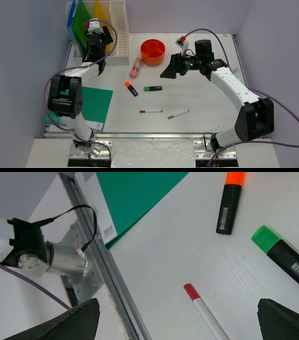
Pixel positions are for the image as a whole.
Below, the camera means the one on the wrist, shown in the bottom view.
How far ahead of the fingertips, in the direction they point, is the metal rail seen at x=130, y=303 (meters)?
The metal rail seen at x=130, y=303: 0.194 m.

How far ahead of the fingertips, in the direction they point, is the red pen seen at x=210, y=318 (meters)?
The red pen seen at x=210, y=318: 0.117 m.

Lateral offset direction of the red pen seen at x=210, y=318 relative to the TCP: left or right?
From what I can see, right.

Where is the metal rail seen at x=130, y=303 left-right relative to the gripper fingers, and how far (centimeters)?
For the metal rail seen at x=130, y=303: 8.9 cm left.

